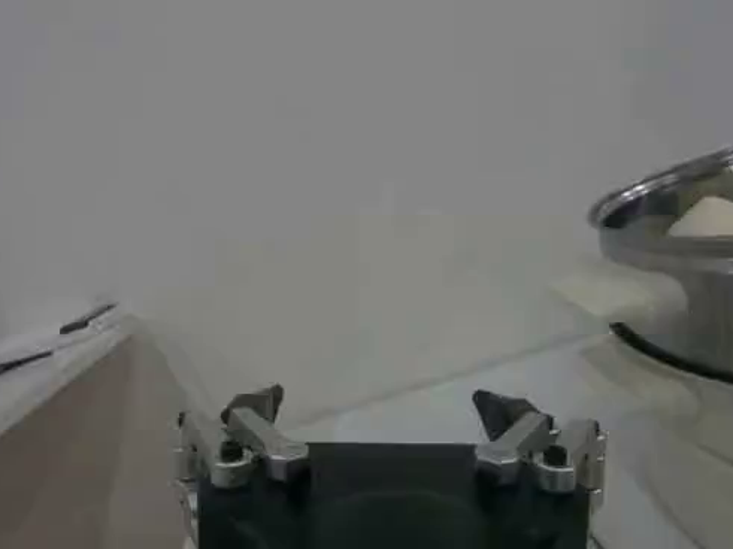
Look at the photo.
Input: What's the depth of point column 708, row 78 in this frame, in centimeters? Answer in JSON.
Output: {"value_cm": 59.3}
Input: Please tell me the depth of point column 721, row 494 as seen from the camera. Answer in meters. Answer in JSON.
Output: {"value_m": 0.282}
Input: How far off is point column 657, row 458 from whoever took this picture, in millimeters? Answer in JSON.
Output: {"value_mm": 343}
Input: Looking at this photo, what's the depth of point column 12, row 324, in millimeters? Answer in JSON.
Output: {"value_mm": 607}
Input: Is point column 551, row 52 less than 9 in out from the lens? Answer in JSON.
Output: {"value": false}
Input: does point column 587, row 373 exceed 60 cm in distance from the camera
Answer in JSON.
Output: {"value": false}
